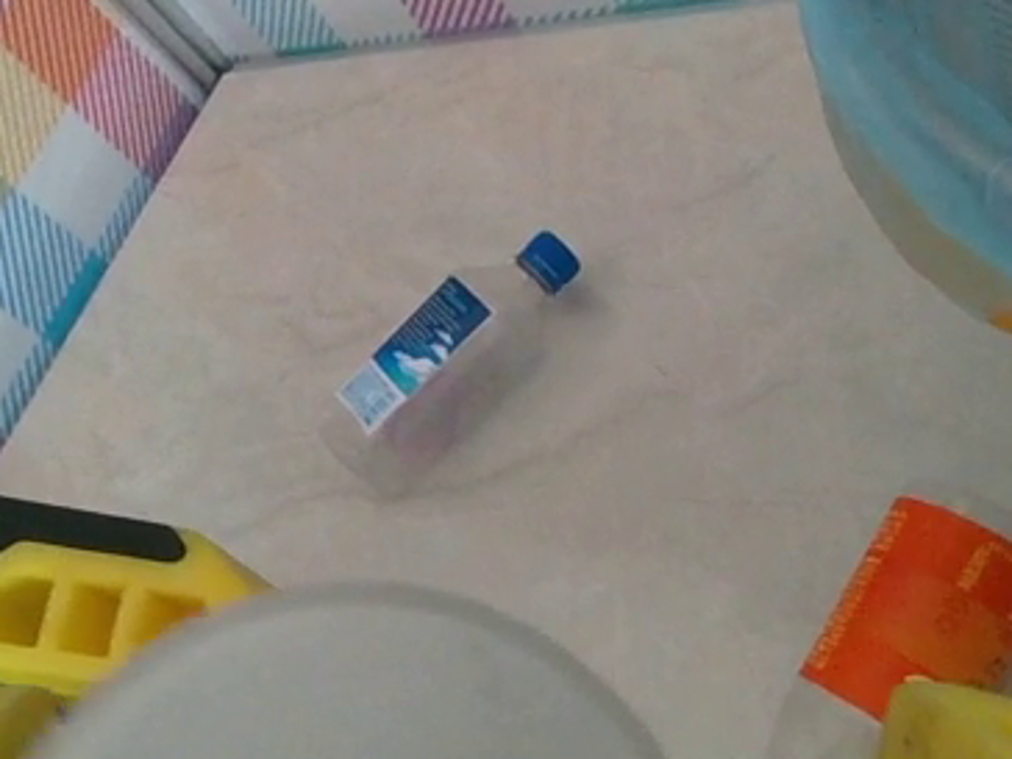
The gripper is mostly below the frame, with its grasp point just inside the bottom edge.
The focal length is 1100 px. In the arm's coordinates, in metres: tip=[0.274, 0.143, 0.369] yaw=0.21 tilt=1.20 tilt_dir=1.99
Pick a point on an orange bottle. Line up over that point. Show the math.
Orange bottle: at (913, 635)
Spot straight below the gripper: below the picture
Error right in the picture ≈ 0.012 m
Error up in the picture ≈ 0.121 m
Picture right, in the arm's axes = (cos(yaw), sin(yaw)) = (cos(0.21), sin(0.21)) = (0.978, 0.208)
Picture up, in the arm's axes = (-sin(yaw), cos(yaw)) = (-0.208, 0.978)
Move = error right × picture right + error up × picture up = 0.012 × (0.978, 0.208) + 0.121 × (-0.208, 0.978) = (-0.013, 0.121) m
Target = tip + move = (0.274, 0.143) + (-0.013, 0.121) = (0.261, 0.264) m
Length of the move = √((-0.013)² + 0.121²) = 0.122 m
Lined up before moving (within 0.02 m)? 0.122 ≥ 0.02, so no
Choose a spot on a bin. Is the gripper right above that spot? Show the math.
Bin: at (968, 218)
Spot straight below the gripper: below the picture
Error right in the picture ≈ 0.059 m
Error up in the picture ≈ 0.107 m
Picture right, in the arm's axes = (cos(yaw), sin(yaw)) = (cos(0.21), sin(0.21)) = (0.978, 0.208)
Picture up, in the arm's axes = (-sin(yaw), cos(yaw)) = (-0.208, 0.978)
Move = error right × picture right + error up × picture up = 0.059 × (0.978, 0.208) + 0.107 × (-0.208, 0.978) = (0.035, 0.117) m
Target = tip + move = (0.274, 0.143) + (0.035, 0.117) = (0.309, 0.260) m
Length of the move = √(0.035² + 0.117²) = 0.122 m
Lined up (within 0.02 m)? 0.122 ≥ 0.02, so no
